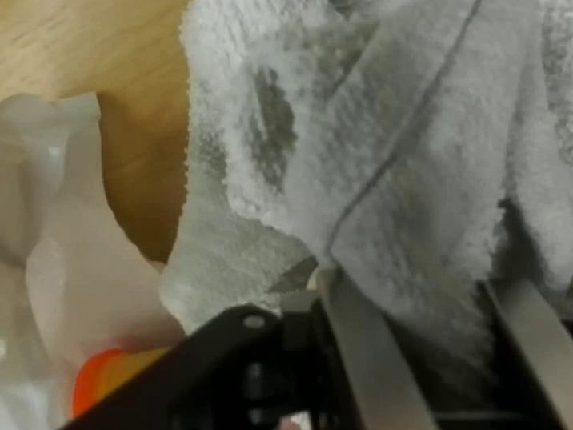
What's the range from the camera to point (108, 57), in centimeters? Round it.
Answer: About 21 cm from the camera.
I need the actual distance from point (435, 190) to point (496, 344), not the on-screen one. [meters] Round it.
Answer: Around 0.03 m.
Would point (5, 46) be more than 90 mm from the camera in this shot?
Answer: Yes.
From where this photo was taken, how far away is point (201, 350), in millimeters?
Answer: I'd say 107 mm.
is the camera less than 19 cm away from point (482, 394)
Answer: Yes.
